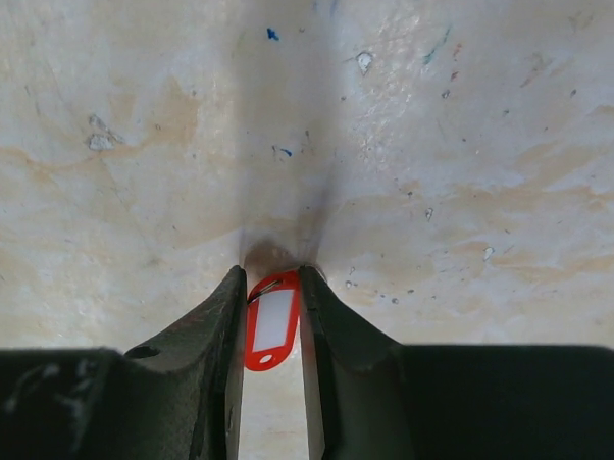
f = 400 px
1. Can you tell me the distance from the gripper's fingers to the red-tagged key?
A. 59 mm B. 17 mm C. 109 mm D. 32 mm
B. 17 mm
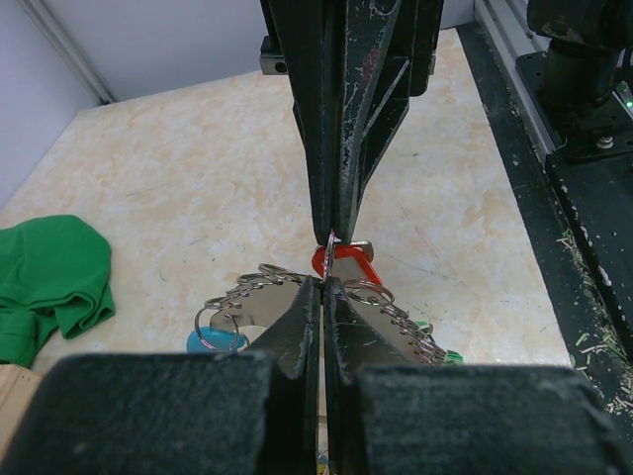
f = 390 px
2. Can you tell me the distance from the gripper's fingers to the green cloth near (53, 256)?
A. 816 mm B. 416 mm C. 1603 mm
B. 416 mm
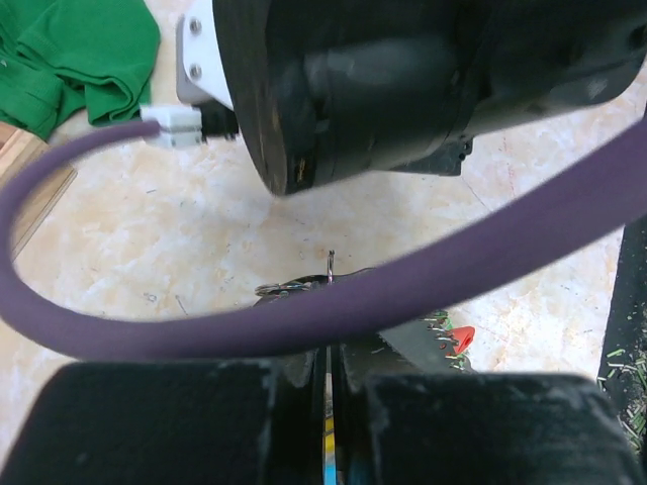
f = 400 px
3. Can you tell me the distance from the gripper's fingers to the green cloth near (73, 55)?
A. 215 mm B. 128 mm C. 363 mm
C. 363 mm
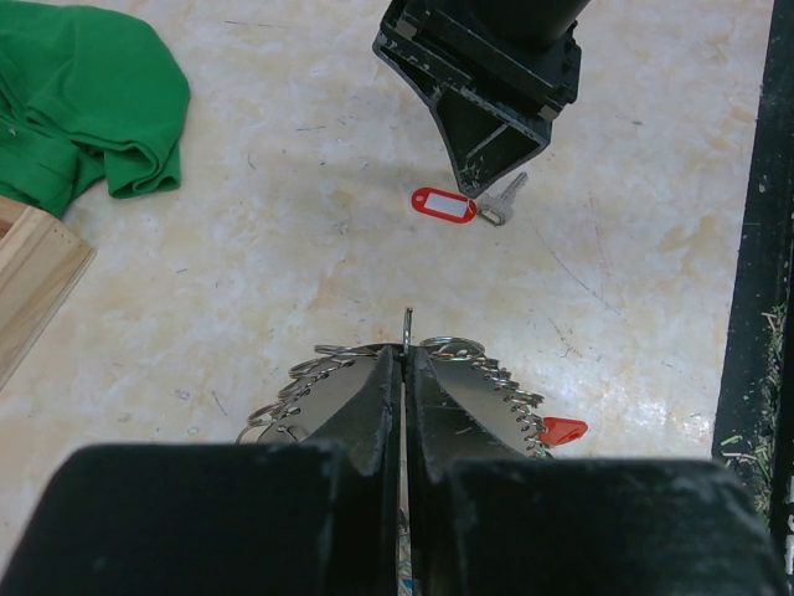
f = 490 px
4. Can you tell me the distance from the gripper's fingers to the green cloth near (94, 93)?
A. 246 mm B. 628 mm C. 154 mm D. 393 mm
D. 393 mm
